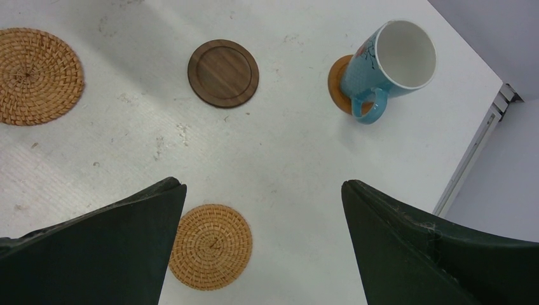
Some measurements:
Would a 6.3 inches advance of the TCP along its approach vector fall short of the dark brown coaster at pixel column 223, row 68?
yep

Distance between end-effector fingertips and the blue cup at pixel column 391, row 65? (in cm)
29.5 centimetres

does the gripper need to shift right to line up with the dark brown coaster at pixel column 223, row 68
nope

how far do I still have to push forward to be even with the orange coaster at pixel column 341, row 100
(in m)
0.227 metres

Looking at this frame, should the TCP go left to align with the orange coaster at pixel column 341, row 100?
nope

